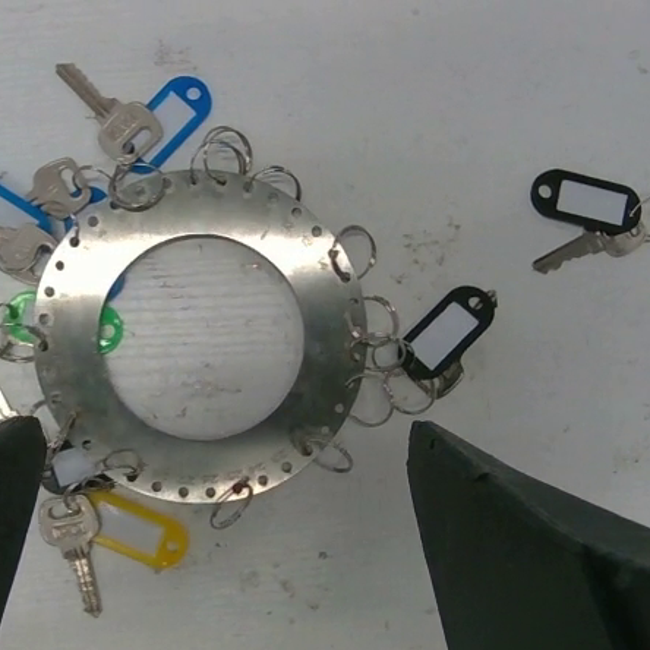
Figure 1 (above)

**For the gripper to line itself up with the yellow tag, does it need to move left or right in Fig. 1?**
left

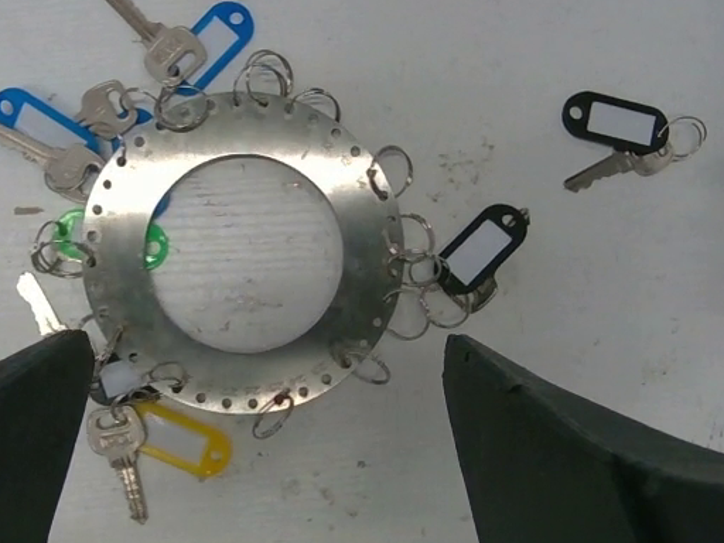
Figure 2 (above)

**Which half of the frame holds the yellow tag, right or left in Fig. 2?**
left

